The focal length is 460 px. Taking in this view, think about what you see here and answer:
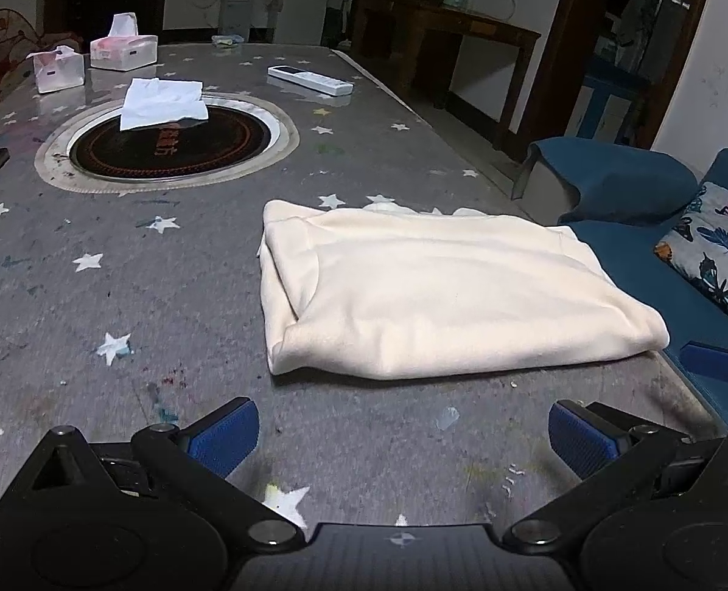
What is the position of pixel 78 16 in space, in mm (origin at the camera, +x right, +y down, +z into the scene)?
(-2891, -2694, 3147)

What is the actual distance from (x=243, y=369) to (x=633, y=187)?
1290 mm

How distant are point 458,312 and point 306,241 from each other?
4.28 inches

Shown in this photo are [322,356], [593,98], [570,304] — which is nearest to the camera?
[322,356]

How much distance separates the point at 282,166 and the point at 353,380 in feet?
0.868

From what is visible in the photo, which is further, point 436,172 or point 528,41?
point 528,41

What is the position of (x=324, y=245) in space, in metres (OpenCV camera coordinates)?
(-0.026, -0.032, 0.294)

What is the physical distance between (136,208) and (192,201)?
49mm

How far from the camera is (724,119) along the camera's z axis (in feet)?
4.077

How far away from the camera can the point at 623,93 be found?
265.7cm

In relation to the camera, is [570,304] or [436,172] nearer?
[570,304]

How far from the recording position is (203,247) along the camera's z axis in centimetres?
31.3

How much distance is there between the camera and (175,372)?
22.6 cm

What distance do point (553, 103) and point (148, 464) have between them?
2.696 m

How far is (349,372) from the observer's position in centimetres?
22.7

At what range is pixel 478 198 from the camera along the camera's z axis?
0.446 metres

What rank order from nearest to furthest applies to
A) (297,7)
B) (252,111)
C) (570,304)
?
(570,304) < (252,111) < (297,7)

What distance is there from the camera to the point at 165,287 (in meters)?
0.274

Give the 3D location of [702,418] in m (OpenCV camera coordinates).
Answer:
(0.242, 0.091, 0.252)

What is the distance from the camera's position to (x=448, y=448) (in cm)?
21.7

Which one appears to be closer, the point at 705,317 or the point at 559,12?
the point at 705,317

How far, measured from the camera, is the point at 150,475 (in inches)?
3.14

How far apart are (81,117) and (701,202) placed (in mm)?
1674
